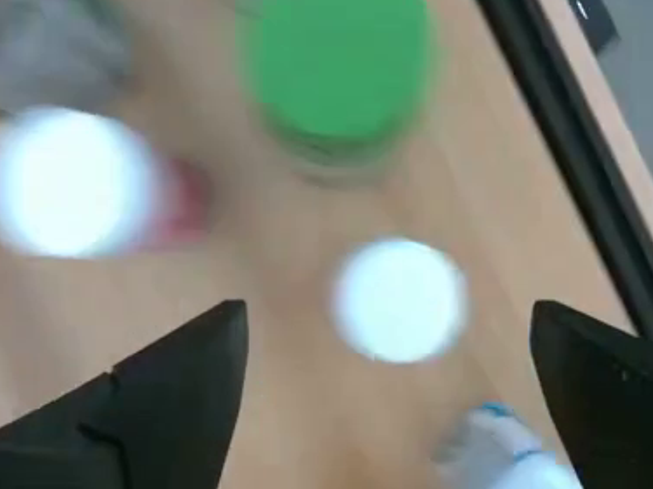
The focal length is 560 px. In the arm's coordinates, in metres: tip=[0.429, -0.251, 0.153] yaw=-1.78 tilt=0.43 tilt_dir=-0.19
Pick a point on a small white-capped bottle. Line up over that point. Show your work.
Small white-capped bottle: at (397, 300)
Going straight down, the gripper lands at: (385, 304)
Gap right in the picture ≈ 0.004 m
Gap up in the picture ≈ 0.002 m
Picture right, in the arm's axes = (cos(yaw), sin(yaw)) = (cos(-1.78), sin(-1.78)) = (-0.208, -0.978)
Picture up, in the arm's axes = (-sin(yaw), cos(yaw)) = (0.978, -0.208)
Move = gap right * picture right + gap up * picture up = 0.004 * (-0.208, -0.978) + 0.002 * (0.978, -0.208) = (0.001, -0.004) m
Goal = tip + move = (0.429, -0.251) + (0.001, -0.004) = (0.430, -0.255) m
Distance to move = sqrt(0.001^2 + (-0.004)^2) = 0.004 m
Lined up already (within 0.02 m)? 0.004 < 0.02, so yes
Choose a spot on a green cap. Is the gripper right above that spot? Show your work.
Green cap: at (338, 35)
Going straight down, the gripper lands at: (385, 304)
Gap right in the picture ≈ -0.012 m
Gap up in the picture ≈ 0.061 m
Picture right, in the arm's axes = (cos(yaw), sin(yaw)) = (cos(-1.78), sin(-1.78)) = (-0.208, -0.978)
Picture up, in the arm's axes = (-sin(yaw), cos(yaw)) = (0.978, -0.208)
Move = gap right * picture right + gap up * picture up = -0.012 * (-0.208, -0.978) + 0.061 * (0.978, -0.208) = (0.062, -0.001) m
Goal = tip + move = (0.429, -0.251) + (0.062, -0.001) = (0.491, -0.252) m
Distance to move = sqrt(0.062^2 + (-0.001)^2) = 0.062 m
Lined up (within 0.02 m)? 0.062 >= 0.02, so no
